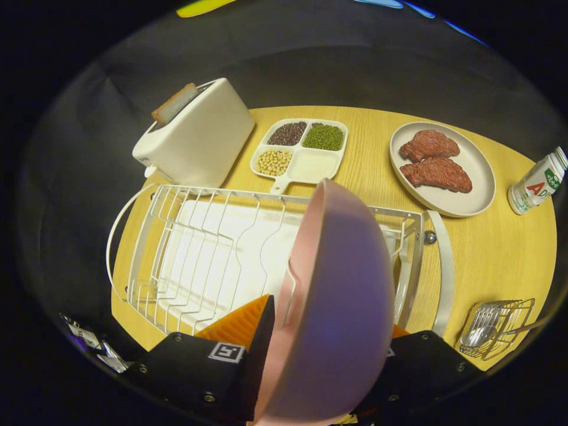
nearest to cam (the point at (365, 164)|the point at (391, 244))	The point at (391, 244)
shallower of the point at (350, 98) and the point at (168, 179)	The point at (168, 179)
range to the point at (354, 173)	0.297 m
the point at (222, 231) distance to camera	0.309 m
the point at (215, 282) z distance from camera	0.275 m
